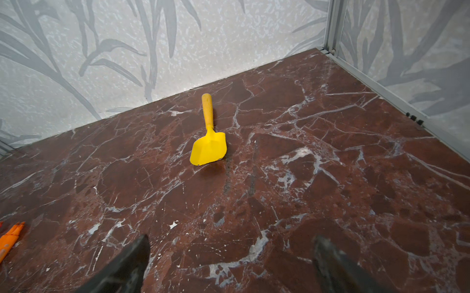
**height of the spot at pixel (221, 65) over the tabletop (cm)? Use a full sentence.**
Measured up from the tabletop, the spot at pixel (221, 65) is at 2.1 cm.

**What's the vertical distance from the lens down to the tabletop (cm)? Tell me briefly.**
The lens's height over the tabletop is 23.7 cm.

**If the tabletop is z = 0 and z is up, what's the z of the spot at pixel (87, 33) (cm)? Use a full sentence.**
Measured up from the tabletop, the spot at pixel (87, 33) is at 19.8 cm.

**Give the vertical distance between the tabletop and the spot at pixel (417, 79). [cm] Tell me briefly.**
The spot at pixel (417, 79) is 0.0 cm above the tabletop.

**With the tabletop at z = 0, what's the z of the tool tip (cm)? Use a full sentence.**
To bring its tips level with the tabletop, the hand must descend 13.7 cm.

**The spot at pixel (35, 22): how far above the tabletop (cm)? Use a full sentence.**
Relative to the tabletop, the height of the spot at pixel (35, 22) is 24.9 cm.

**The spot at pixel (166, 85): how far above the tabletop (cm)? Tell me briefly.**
The spot at pixel (166, 85) is 1.8 cm above the tabletop.

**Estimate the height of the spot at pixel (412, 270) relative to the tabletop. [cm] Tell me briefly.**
The spot at pixel (412, 270) is 0.0 cm above the tabletop.

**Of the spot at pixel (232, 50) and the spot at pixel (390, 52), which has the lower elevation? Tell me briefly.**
The one that's lower is the spot at pixel (390, 52).

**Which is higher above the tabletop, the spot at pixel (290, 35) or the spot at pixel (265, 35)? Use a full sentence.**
Of the spot at pixel (290, 35) and the spot at pixel (265, 35), the spot at pixel (265, 35) is higher.

